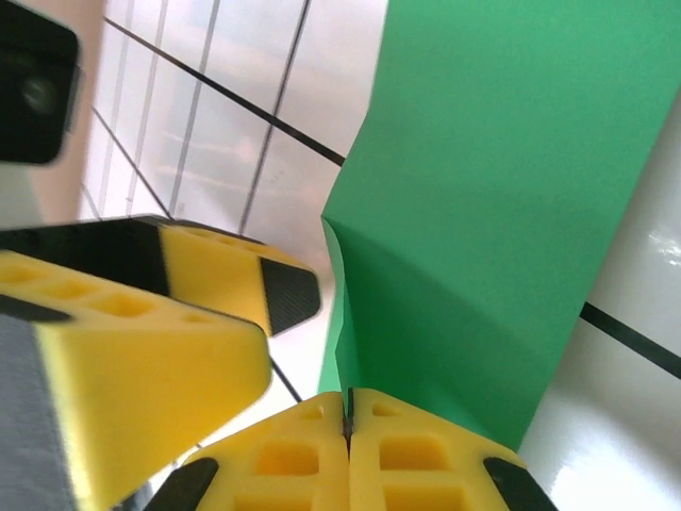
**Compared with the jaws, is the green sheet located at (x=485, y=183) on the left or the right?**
right

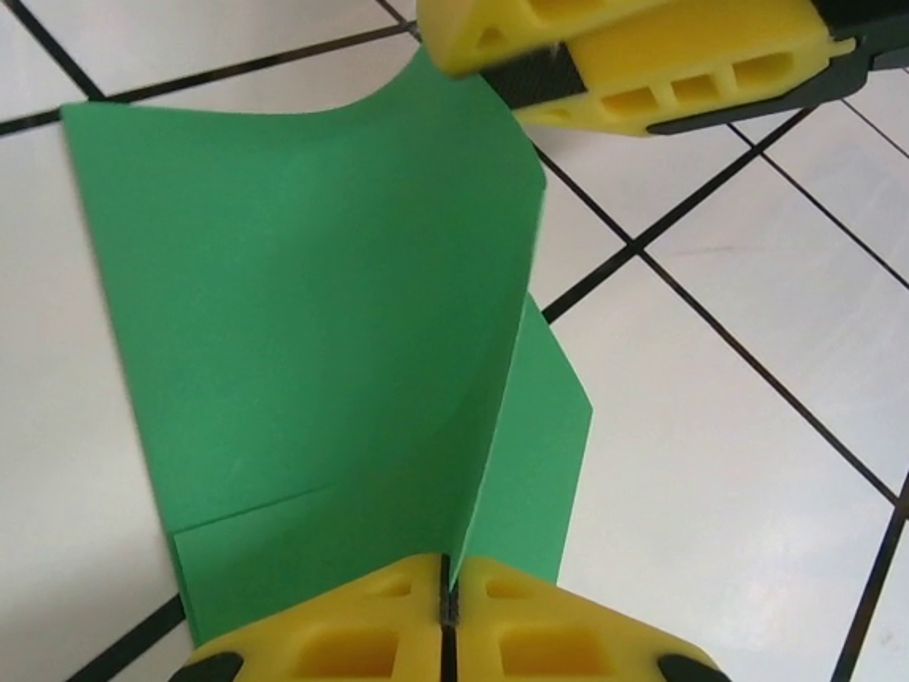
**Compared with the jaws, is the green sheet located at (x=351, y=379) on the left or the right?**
left

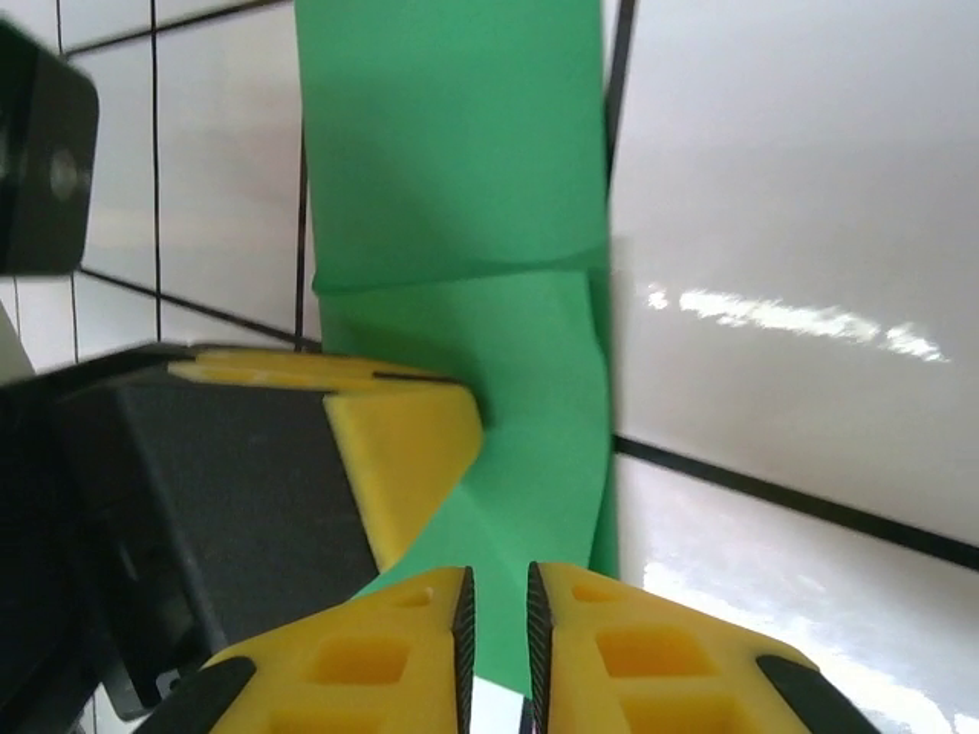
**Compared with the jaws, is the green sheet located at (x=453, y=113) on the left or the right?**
left

